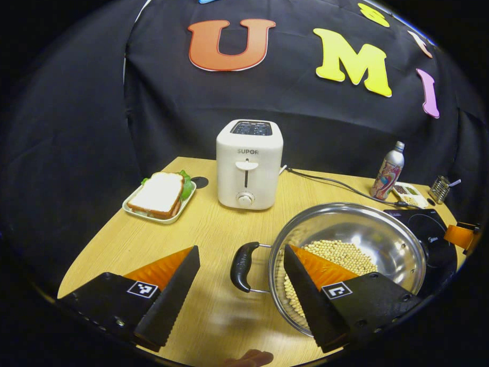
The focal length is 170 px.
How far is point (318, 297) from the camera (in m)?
0.067
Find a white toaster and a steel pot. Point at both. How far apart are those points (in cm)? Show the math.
White toaster: at (249, 141), depth ≈ 27.0 cm
Steel pot: at (355, 224), depth ≈ 23.9 cm
Gap across the image ≈ 24.1 cm
Depth gap = 27.0 - 23.9 = 3.1 cm
Total distance = √(gap across the image² + depth gap²) = √(24.1² + 3.1²) = 24.3 cm
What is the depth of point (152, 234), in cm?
25.7
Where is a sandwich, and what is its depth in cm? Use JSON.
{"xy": [157, 201], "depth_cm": 28.7}
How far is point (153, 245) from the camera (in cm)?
23.6
